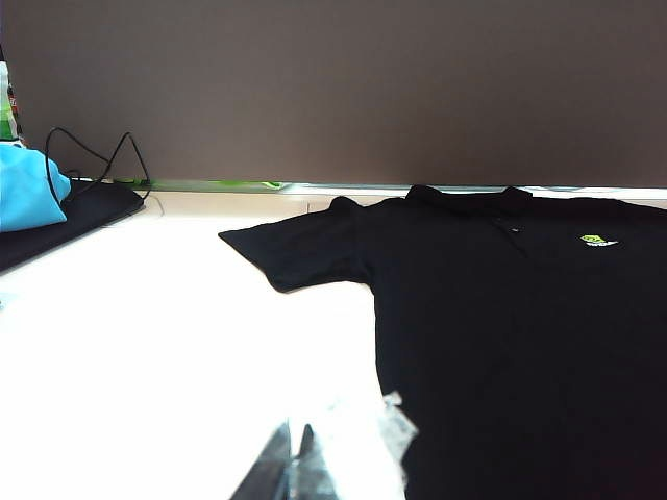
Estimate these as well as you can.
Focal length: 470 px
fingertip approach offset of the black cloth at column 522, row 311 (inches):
12
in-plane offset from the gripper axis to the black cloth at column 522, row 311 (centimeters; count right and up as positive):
[18, -19]
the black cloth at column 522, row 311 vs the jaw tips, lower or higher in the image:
higher
